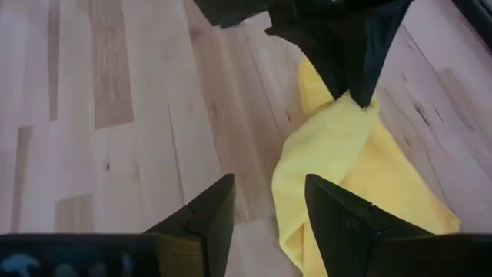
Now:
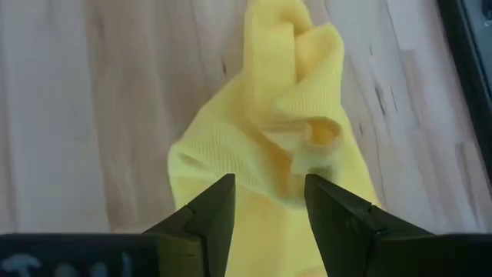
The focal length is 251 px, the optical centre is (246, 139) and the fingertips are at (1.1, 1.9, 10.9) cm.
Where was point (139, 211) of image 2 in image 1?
[249, 214]
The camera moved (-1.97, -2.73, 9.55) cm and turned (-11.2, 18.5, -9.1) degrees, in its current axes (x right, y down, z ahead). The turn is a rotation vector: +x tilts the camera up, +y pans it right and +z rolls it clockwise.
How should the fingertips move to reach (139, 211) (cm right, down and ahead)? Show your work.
Same point in image 1: (249, 214)
Lens distortion: small
Corrected for the turn = (249, 214) rotated by (11.2, -18.5, 9.1) degrees = (158, 158)
Disparity in y = 158 - 211 = -53 px
Pixels from centre = 158 - 139 = 19 px
Depth = (focal length * move down - pixels from centre * move ahead) / disparity = (251 * (-2.73) - 19 * 9.55) / (-53) = (-685.23 - 181.45) / (-53) = -866.68 / (-53) = 16.4 cm
Right of the camera = (x - centre x) * depth / focal length = (139 - 246) * 16.4 / 251 = -7.0 cm
Down from the camera = (y - centre y) * depth / focal length = (211 - 139) * 16.4 / 251 = 4.7 cm
Offset = (right, down, depth) - fingertips = (-7.0, 4.7, 16.4) - (1.1, 1.9, 10.9) = (-8.1, 2.8, 5.5) cm
Would the fingertips close on that exact spot? no
